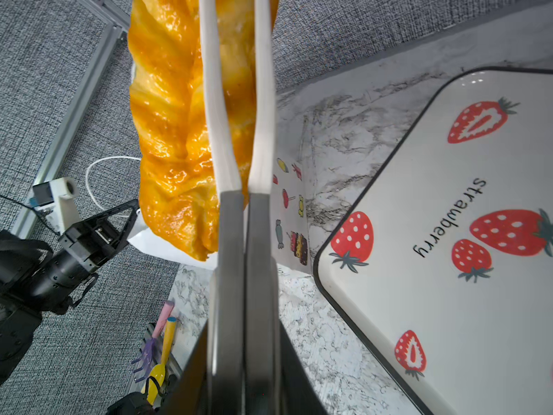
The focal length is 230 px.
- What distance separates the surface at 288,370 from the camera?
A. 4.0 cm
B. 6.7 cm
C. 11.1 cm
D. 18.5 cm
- B
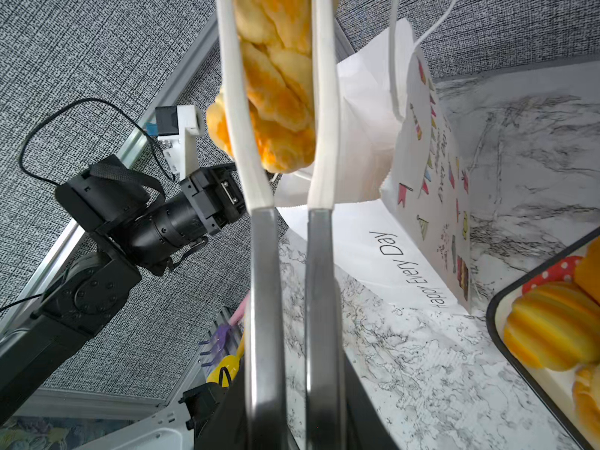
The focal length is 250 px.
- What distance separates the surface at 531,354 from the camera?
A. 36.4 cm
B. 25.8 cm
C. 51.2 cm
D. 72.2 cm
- B
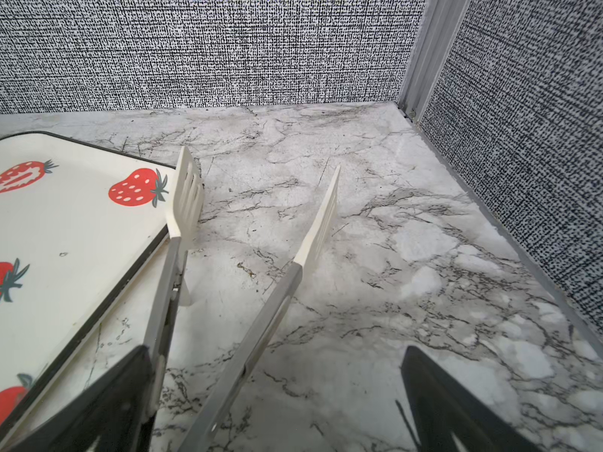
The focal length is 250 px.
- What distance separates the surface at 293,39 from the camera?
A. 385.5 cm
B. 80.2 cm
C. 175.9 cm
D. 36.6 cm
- D
